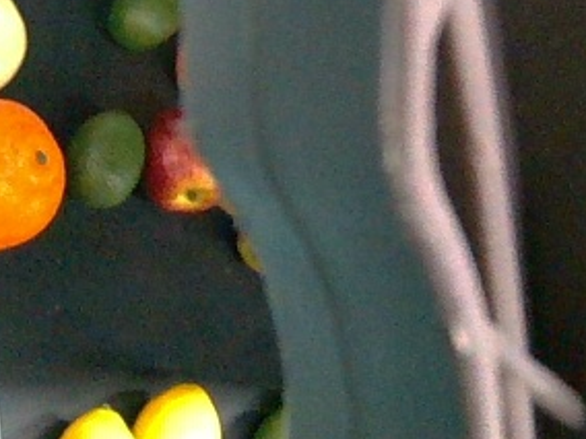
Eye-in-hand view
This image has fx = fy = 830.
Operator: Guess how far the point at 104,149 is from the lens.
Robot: 0.588 m
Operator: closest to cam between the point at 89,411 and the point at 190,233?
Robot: the point at 89,411
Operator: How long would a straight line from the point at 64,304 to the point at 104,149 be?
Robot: 0.111 m
